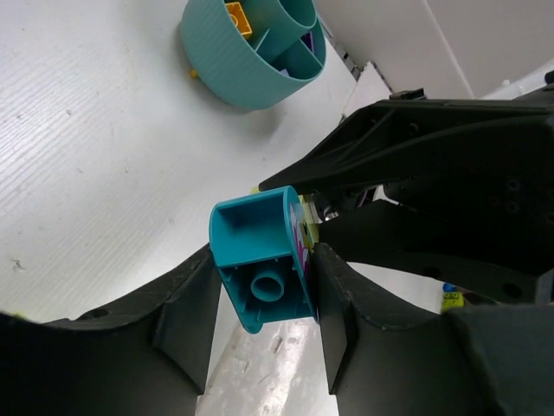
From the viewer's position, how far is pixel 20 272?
0.763ft

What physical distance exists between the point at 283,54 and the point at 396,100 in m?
0.236

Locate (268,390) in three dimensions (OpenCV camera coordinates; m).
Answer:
(-0.011, 0.181, 0.344)

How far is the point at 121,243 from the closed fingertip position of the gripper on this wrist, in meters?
0.184

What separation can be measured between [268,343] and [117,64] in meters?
0.315

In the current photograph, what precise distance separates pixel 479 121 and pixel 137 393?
0.474 ft

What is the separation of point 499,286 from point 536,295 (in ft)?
0.042

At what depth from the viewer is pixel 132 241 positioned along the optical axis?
28.9cm

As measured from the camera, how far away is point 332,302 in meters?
0.094

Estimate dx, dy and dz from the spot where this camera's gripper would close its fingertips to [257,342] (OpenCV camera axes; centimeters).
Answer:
(-1.7, 11.8, 20.0)

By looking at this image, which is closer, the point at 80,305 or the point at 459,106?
the point at 459,106

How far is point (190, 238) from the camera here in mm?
327

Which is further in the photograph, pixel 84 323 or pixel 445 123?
pixel 445 123

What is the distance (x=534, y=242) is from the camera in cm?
13.6

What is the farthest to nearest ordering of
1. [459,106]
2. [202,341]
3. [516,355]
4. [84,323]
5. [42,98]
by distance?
[42,98] → [459,106] → [202,341] → [84,323] → [516,355]

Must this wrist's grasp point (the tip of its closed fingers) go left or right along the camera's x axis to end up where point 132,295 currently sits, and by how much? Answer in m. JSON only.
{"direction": "left", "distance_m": 0.033}

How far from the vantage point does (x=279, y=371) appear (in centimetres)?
35.8

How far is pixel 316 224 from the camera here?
0.617 ft

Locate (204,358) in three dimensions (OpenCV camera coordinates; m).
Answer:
(-0.026, 0.050, 0.115)

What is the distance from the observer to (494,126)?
11.9 cm

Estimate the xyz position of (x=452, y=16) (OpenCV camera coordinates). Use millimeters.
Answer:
(296, -336, 574)

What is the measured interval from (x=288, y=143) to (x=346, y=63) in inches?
11.97

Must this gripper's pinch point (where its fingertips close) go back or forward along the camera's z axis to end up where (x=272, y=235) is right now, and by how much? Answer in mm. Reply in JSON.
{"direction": "back", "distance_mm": 19}

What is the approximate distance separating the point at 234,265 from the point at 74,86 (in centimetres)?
25.7

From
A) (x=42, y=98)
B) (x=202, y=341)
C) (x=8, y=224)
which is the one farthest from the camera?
(x=42, y=98)

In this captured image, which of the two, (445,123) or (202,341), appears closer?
(202,341)

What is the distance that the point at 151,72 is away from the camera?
0.339 metres
